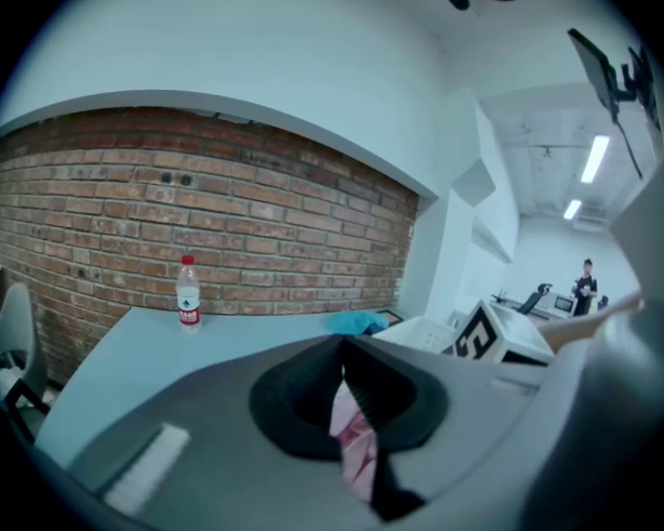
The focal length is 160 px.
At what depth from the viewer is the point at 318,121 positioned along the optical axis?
15.21 inches

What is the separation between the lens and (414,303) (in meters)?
0.851

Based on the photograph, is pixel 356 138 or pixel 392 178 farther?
pixel 392 178

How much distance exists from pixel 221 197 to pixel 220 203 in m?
0.021

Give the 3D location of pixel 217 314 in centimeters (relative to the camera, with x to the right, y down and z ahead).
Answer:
(-41.1, 17.9, 51.6)

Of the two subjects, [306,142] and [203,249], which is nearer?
[203,249]

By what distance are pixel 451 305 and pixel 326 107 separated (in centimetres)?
126.4

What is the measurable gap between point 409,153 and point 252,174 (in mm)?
635

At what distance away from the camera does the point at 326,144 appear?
492 millimetres

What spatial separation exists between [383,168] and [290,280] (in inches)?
23.32

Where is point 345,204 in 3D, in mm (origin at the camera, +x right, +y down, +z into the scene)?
(55, -252, 648)

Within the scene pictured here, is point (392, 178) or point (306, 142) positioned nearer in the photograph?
point (306, 142)

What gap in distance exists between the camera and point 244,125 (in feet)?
1.319

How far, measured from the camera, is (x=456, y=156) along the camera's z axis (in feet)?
2.005

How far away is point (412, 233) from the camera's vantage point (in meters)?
0.886

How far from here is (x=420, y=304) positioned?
2.689 ft

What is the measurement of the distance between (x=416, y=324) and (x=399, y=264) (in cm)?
63.5

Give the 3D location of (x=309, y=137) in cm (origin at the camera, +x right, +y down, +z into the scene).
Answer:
(-8.0, -43.4, 46.3)

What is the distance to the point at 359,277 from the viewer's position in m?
0.770

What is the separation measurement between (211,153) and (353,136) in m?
0.466

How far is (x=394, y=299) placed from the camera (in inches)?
36.91
